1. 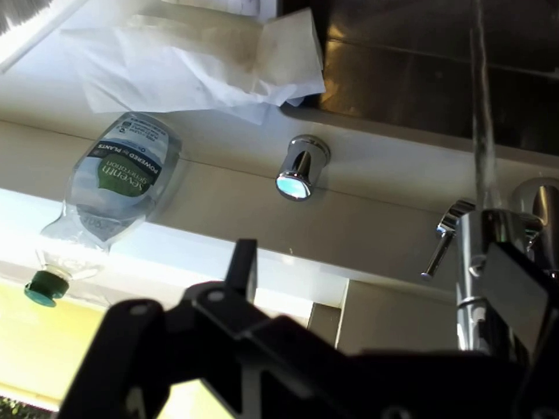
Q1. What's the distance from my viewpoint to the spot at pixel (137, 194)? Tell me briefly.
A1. Estimated at 17.5 inches.

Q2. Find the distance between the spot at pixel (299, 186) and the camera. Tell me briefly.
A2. About 17.1 inches.

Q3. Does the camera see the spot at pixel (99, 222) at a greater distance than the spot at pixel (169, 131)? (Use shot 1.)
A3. No

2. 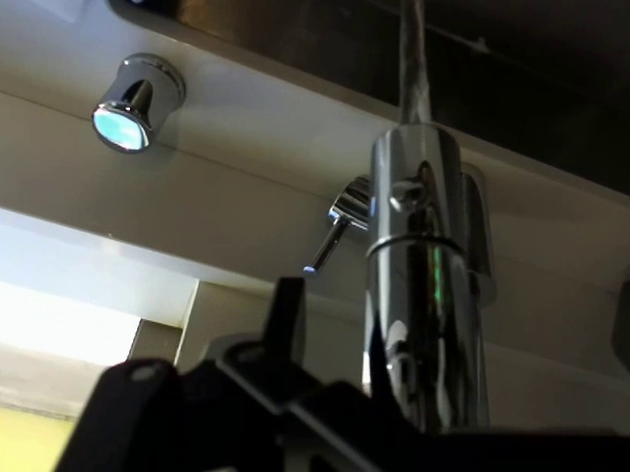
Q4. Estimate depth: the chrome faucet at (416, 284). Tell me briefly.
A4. Maybe 6.0 inches.

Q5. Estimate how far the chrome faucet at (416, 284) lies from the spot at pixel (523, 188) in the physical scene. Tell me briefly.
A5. Straight line: 13.8 inches.

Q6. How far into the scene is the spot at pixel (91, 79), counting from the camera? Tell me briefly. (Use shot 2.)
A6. 16.9 inches.

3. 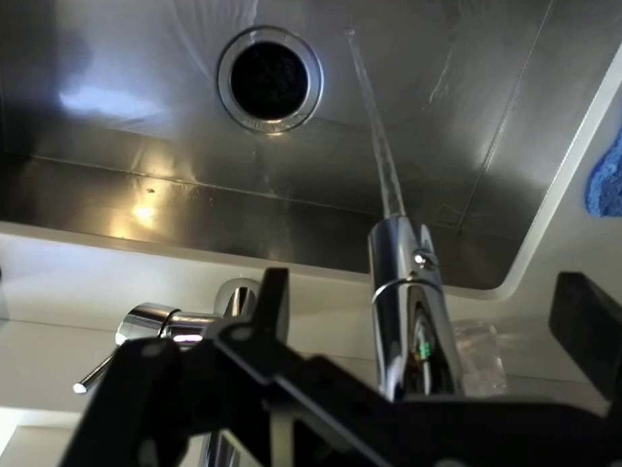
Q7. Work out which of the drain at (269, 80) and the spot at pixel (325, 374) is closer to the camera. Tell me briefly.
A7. Going with the spot at pixel (325, 374).

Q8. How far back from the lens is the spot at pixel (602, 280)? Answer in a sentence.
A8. The spot at pixel (602, 280) sits about 20.3 inches away.

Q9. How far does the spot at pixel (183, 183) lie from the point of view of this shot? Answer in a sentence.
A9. The spot at pixel (183, 183) sits about 24.0 inches away.

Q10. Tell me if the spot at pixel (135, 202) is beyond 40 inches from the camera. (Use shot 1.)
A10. No

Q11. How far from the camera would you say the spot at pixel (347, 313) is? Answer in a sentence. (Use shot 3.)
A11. That's 20.2 inches.

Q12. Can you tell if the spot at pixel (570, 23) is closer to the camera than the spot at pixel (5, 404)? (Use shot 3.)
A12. No

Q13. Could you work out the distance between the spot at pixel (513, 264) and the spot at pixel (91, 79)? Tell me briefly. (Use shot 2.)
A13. Around 15.3 inches, point to point.

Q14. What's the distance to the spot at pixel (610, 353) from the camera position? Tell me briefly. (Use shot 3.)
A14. 5.0 inches, roughly.

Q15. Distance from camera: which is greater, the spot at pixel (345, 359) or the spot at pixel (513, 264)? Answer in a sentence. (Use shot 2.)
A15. That would be the spot at pixel (513, 264).

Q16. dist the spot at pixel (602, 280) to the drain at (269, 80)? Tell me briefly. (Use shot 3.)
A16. 16.7 inches or so.

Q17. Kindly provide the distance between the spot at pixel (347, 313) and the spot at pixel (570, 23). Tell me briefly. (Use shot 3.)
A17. roughly 15.0 inches

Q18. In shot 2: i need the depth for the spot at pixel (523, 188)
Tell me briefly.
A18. Estimated at 18.5 inches.

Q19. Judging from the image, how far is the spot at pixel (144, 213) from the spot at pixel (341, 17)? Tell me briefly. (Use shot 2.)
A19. Looks like 9.4 inches.

